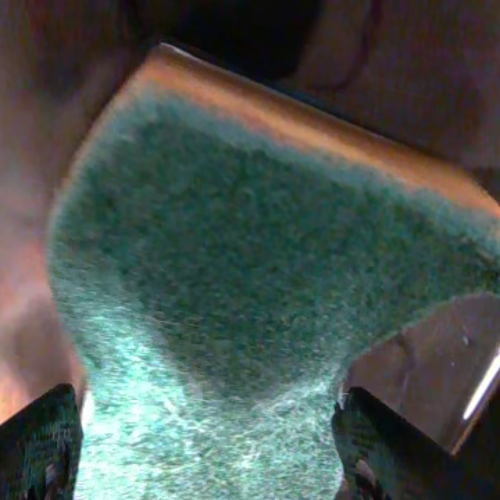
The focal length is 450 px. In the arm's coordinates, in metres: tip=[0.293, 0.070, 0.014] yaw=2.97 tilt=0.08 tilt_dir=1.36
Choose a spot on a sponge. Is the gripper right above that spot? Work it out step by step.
Sponge: at (275, 278)
Where the gripper would land: (205, 409)
Error right in the picture ≈ 0.012 m
Error up in the picture ≈ 0.038 m
Picture right, in the arm's axes = (cos(yaw), sin(yaw)) = (cos(2.97), sin(2.97)) = (-0.985, 0.171)
Picture up, in the arm's axes = (-sin(yaw), cos(yaw)) = (-0.171, -0.985)
Move = error right × picture right + error up × picture up = 0.012 × (-0.985, 0.171) + 0.038 × (-0.171, -0.985) = (-0.018, -0.035) m
New position = tip + move = (0.293, 0.070) + (-0.018, -0.035) = (0.275, 0.035) m
Length of the move = √((-0.018)² + (-0.035)²) = 0.039 m
Lined up (within 0.02 m)? 0.039 ≥ 0.02, so no
